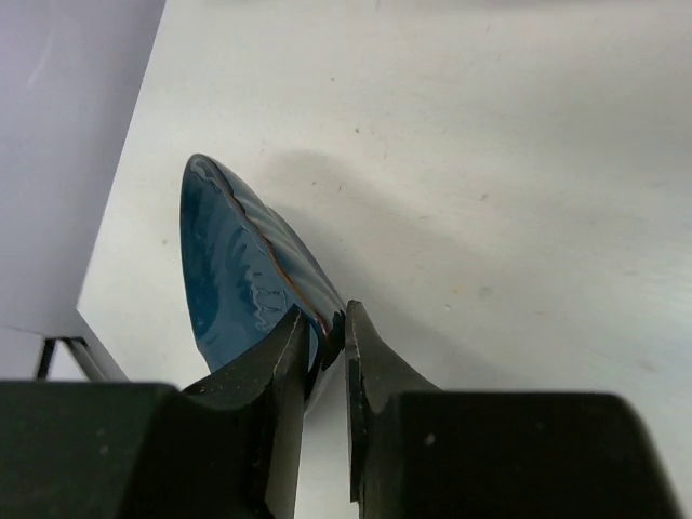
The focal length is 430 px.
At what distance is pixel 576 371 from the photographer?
0.170 metres

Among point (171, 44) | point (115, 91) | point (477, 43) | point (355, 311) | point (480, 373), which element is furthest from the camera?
point (115, 91)

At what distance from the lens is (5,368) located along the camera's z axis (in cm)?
50.0

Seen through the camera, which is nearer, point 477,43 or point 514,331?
point 514,331

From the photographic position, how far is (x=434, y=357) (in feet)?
0.688

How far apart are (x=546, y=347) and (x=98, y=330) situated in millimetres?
451

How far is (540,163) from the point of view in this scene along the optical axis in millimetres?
191

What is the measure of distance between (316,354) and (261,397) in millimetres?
58

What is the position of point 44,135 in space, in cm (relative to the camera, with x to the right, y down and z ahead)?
(-32.7, -14.1, 45.4)

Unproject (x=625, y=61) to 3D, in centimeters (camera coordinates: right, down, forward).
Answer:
(11.7, -8.6, 17.5)

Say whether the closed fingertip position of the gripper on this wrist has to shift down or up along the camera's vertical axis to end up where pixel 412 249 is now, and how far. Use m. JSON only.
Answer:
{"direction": "up", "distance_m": 0.026}

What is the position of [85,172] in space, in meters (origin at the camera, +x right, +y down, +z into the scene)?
(-0.306, -0.110, 0.493)

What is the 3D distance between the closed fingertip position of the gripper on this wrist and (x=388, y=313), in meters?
0.086

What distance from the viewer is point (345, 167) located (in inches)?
10.42

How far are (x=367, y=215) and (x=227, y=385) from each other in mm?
182

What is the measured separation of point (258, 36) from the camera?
34.5cm

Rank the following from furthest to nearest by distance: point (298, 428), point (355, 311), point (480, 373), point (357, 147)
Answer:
point (357, 147)
point (480, 373)
point (355, 311)
point (298, 428)

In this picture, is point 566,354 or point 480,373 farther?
point 480,373

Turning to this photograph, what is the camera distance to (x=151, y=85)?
46.1 centimetres

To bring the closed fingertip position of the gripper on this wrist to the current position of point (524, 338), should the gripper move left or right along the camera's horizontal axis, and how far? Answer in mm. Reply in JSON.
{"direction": "right", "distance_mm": 84}

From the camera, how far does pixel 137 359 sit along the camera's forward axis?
0.394 m

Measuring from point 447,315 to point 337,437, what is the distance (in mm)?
96

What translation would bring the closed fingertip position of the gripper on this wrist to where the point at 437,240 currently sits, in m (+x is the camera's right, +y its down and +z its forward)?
(0.053, -0.030, 0.069)

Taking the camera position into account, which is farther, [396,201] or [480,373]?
[396,201]

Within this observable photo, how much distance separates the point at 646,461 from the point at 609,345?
157 mm

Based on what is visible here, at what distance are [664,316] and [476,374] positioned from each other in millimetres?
77

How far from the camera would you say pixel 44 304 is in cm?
50.8
